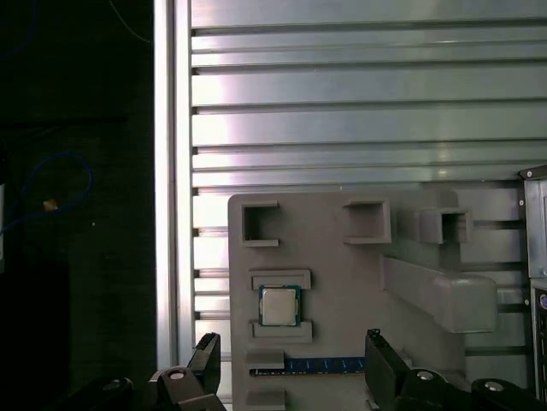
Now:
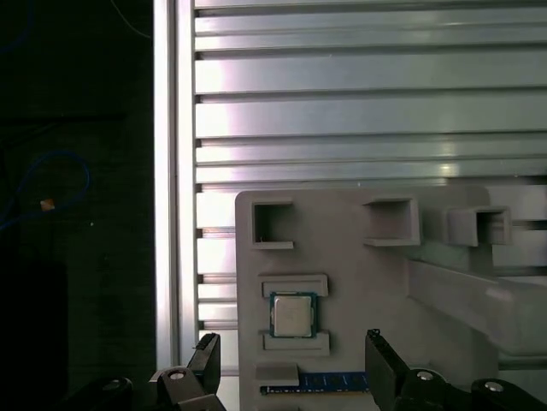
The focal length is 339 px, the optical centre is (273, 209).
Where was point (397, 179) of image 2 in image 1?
[374, 183]
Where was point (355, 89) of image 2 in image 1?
[337, 101]
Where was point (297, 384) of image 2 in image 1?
[282, 367]
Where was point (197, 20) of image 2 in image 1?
[193, 38]
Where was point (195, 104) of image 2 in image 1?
[191, 115]
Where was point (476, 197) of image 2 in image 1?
[446, 200]
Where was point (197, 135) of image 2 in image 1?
[193, 144]
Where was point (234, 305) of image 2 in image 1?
[227, 297]
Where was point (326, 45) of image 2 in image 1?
[310, 62]
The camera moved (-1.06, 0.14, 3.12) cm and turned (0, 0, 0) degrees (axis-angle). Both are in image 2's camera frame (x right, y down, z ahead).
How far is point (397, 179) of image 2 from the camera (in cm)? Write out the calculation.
Same point in image 1: (374, 183)
Lens distortion: small
Without the rotation = (374, 183) rotated by (0, 0, 0) degrees = (374, 183)
Shift in x = 374 - 397 = -23 px
Pixels from centre = 374 - 273 = 101 px
Depth = (focal length × move right - pixels from centre × move ahead) / shift = (339 × (-1.06) - 101 × 3.12) / (-23) = (-359.34 - 315.12) / (-23) = -674.46 / (-23) = 29.3 cm
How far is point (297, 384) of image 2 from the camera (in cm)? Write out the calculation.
Same point in image 1: (282, 367)
Lens distortion: small
Without the rotation = (282, 367) rotated by (0, 0, 0) degrees = (282, 367)
Shift in y = 367 - 384 = -17 px
Pixels from centre = 367 - 209 = 158 px
Depth = (focal length × move down - pixels from centre × move ahead) / shift = (339 × 0.14 - 158 × 3.12) / (-17) = (47.46 - 492.96) / (-17) = -445.5 / (-17) = 26.2 cm
